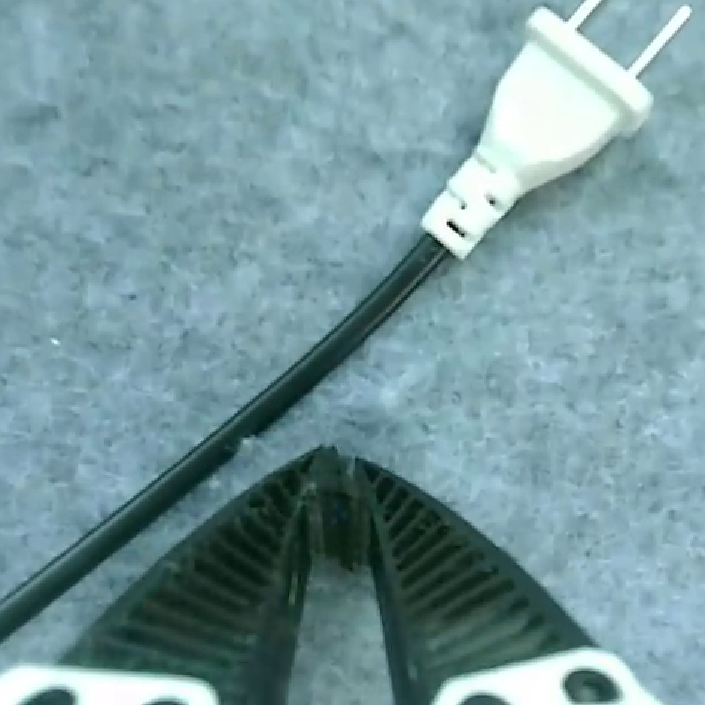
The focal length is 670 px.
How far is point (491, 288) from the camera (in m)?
0.131
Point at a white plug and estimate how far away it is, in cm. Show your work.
Pixel: (564, 100)
Opposite edges: (496, 91), (602, 148)
Span in the image = sqrt((602 - 496)^2 + (148 - 91)^2) = 120 px
True span ≈ 2.1 cm
Distance from the camera = focal length * true span / span in the image = 670 * 2.1 / 120 = 11.7 cm
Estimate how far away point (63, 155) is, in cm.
13.2
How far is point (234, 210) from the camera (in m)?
0.132
